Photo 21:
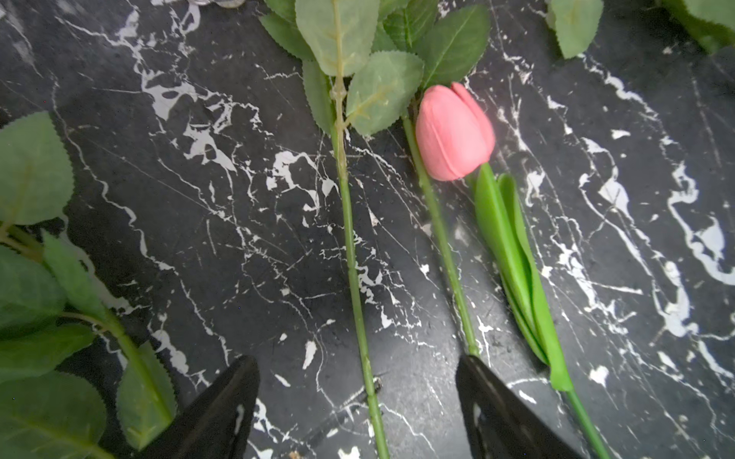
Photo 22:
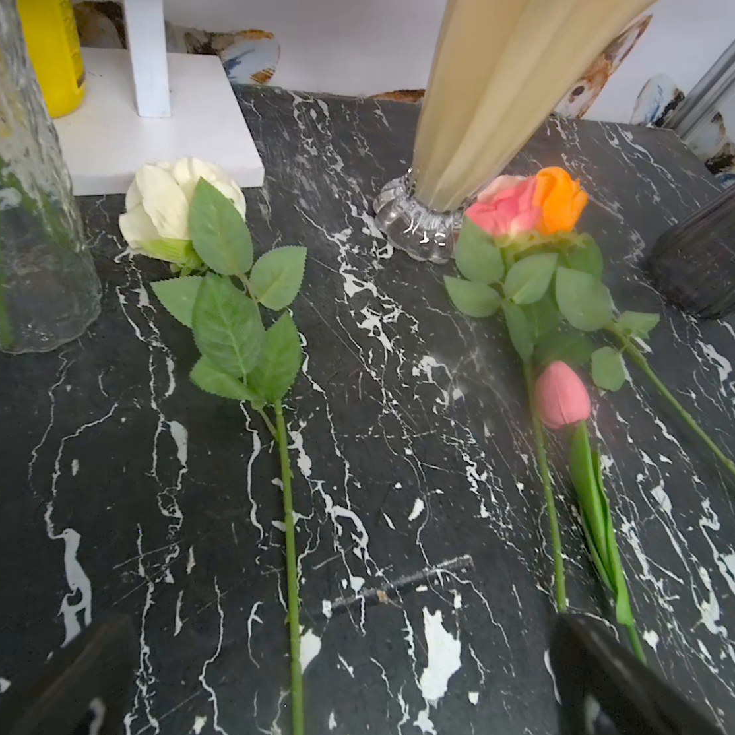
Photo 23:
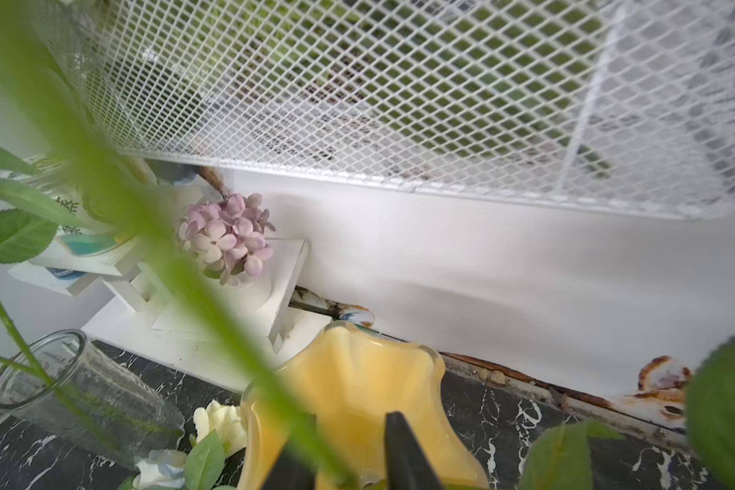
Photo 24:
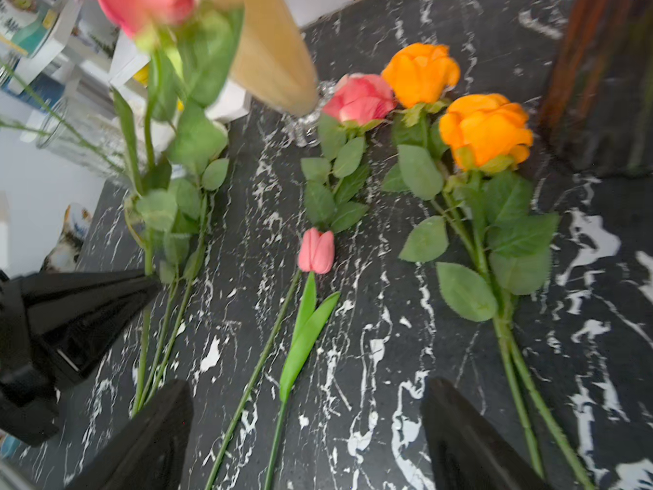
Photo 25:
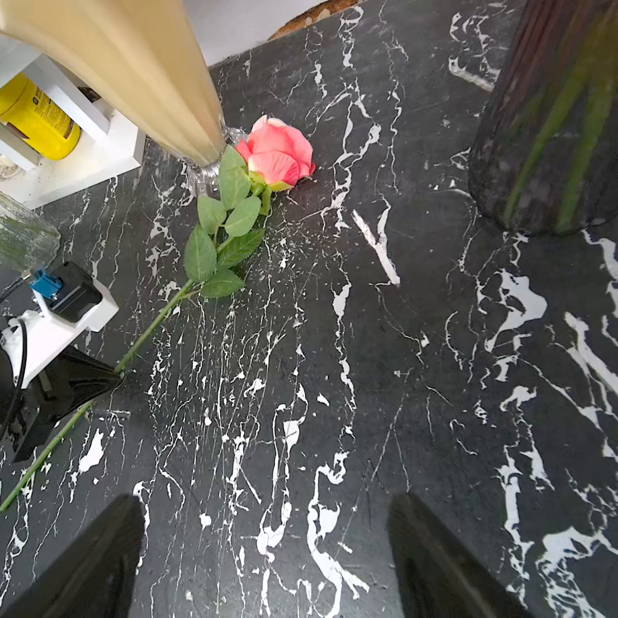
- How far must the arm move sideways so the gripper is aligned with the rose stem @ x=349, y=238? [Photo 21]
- Roughly 6 mm left for the rose stem @ x=349, y=238.
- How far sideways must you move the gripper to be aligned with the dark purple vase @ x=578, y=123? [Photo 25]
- Close to 153 mm right.
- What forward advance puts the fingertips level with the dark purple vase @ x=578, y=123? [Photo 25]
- 137 mm ahead.
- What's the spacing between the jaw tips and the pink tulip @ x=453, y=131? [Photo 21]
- It's 106 mm.
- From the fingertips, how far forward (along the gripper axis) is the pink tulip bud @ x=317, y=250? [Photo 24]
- 220 mm forward.
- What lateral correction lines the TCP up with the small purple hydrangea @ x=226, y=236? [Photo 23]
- For the small purple hydrangea @ x=226, y=236: 120 mm left.
